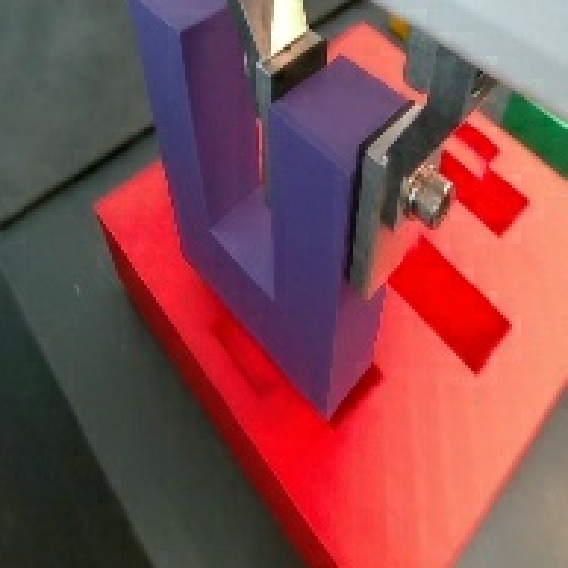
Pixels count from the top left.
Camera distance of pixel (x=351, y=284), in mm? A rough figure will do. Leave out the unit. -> 134
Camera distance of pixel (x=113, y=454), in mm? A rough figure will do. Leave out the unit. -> 256
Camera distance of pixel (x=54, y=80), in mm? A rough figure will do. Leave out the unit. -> 345
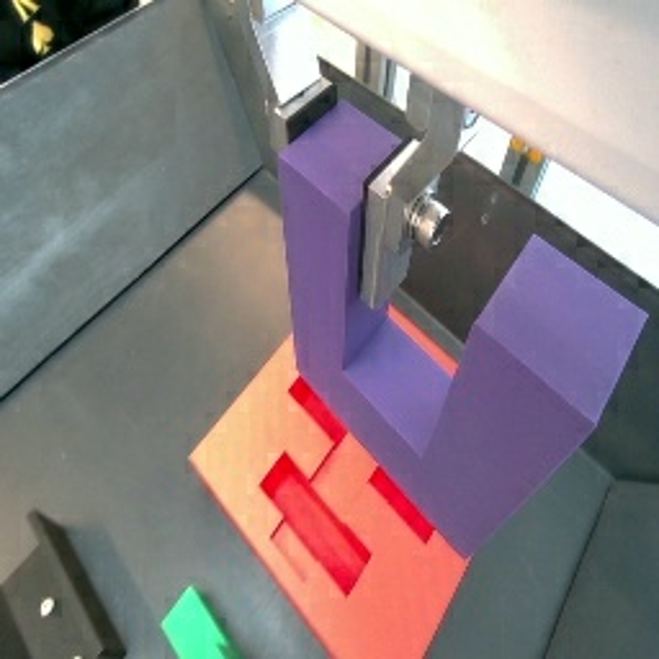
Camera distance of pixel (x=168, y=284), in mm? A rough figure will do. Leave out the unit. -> 522
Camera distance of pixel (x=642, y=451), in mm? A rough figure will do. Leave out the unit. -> 372
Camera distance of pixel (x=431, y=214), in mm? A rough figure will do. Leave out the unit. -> 107
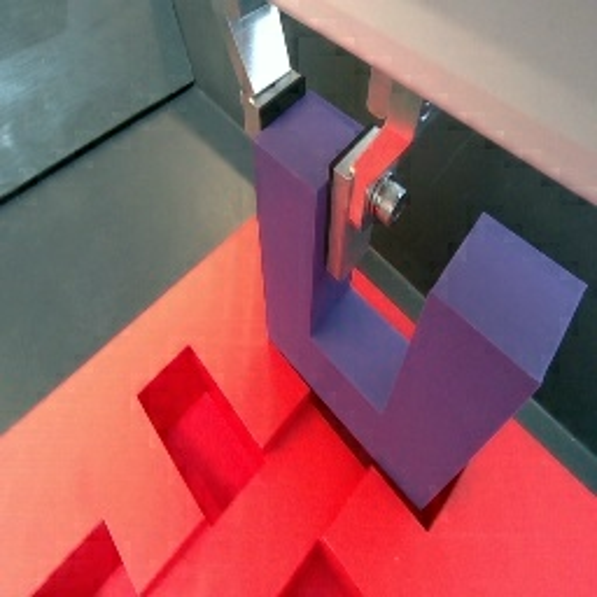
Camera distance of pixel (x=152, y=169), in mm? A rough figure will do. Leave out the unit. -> 352
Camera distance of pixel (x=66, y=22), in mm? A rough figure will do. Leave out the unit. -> 357
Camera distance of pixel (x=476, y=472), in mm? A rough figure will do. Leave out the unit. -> 169
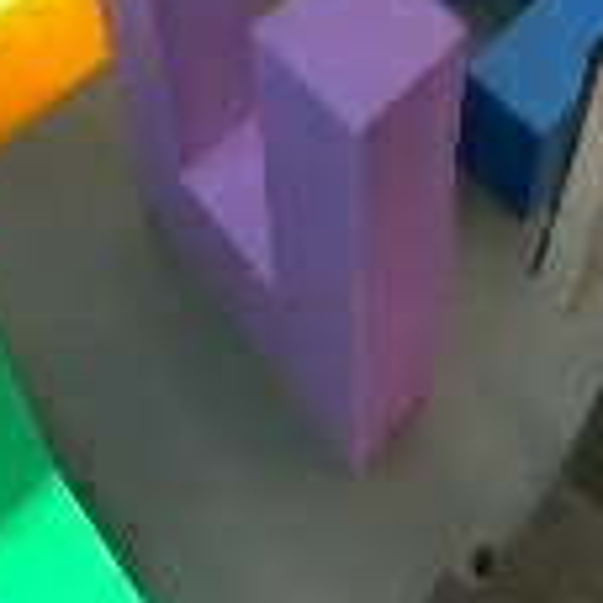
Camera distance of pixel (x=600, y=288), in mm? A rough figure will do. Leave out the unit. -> 248
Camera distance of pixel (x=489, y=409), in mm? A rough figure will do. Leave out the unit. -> 232
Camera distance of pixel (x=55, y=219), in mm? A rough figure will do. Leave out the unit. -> 270
